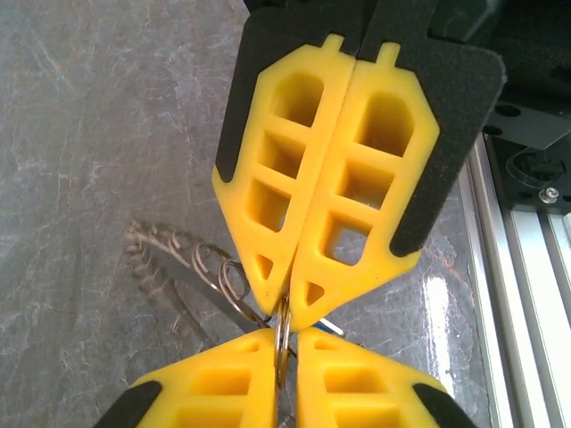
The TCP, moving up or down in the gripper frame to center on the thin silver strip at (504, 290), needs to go 0.092 m down.
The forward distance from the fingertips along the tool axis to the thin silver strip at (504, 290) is 0.143 m.
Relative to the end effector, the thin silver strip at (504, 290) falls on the right.
